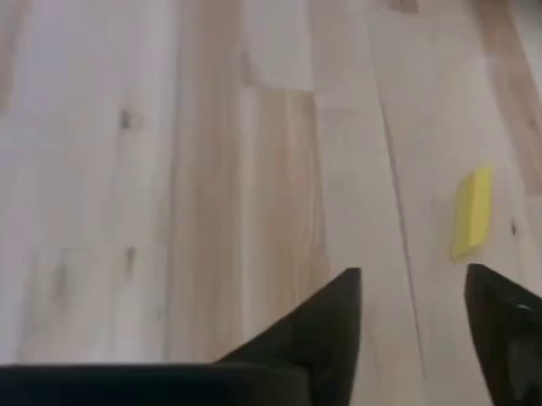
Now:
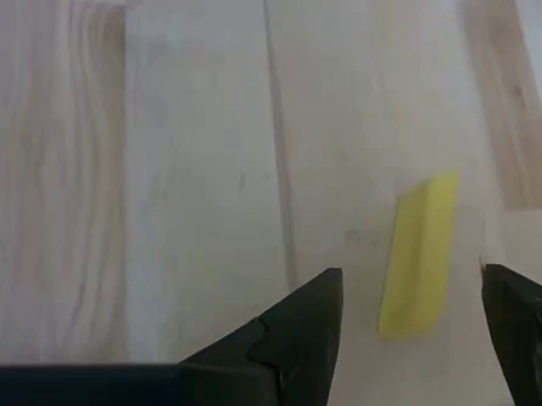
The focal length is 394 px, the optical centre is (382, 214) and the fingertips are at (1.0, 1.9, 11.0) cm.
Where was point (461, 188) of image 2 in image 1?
[496, 179]
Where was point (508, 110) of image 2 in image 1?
[527, 134]
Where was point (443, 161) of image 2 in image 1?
[484, 163]
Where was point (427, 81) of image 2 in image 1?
[472, 118]
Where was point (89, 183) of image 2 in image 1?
[306, 180]
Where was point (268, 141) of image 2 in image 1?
[386, 155]
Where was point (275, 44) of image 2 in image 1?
[385, 105]
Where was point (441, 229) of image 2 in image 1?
[485, 200]
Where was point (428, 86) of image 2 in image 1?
[473, 121]
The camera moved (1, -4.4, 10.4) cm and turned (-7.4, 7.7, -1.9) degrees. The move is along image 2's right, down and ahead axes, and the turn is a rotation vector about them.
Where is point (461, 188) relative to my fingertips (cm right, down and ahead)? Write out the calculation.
Match in image 1: (496, 179)
Lens distortion: small
With the camera's turn undone = (496, 179) rotated by (7.4, -7.7, 1.9) degrees = (444, 132)
Disparity in y = 132 - 188 = -56 px
Pixels from centre = 132 - 214 = -82 px
Depth = (focal length × move down - pixels from centre × move ahead) / disparity = (394 × (-4.4) - (-82) × 10.4) / (-56) = (-1733.6 - (-852.8)) / (-56) = -880.8 / (-56) = 15.7 cm
Right of the camera = (x - centre x) × depth / focal length = (461 - 382) × 15.7 / 394 = 3.1 cm
Down from the camera = (y - centre y) × depth / focal length = (188 - 214) × 15.7 / 394 = -1.0 cm
Offset = (right, down, depth) - fingertips = (3.1, -1.0, 15.7) - (1.0, 1.9, 11.0) = (2.1, -2.9, 4.7) cm
Would the fingertips close on that exact spot? no
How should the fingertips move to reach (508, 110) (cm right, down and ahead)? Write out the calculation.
Match in image 1: (527, 134)
Lens distortion: small
With the camera's turn undone = (527, 134) rotated by (7.4, -7.7, 1.9) degrees = (476, 88)
Disparity in x = 476 - 508 = -32 px
Pixels from centre = 476 - 382 = 94 px
Depth = (focal length × move right - pixels from centre × move ahead) / disparity = (394 × 1 - 94 × 10.4) / (-32) = (394 - 977.6) / (-32) = -583.6 / (-32) = 18.2 cm
Right of the camera = (x - centre x) × depth / focal length = (508 - 382) × 18.2 / 394 = 5.8 cm
Down from the camera = (y - centre y) × depth / focal length = (110 - 214) × 18.2 / 394 = -4.8 cm
Offset = (right, down, depth) - fingertips = (5.8, -4.8, 18.2) - (1.0, 1.9, 11.0) = (4.8, -6.7, 7.2) cm
Would the fingertips close on that exact spot? no
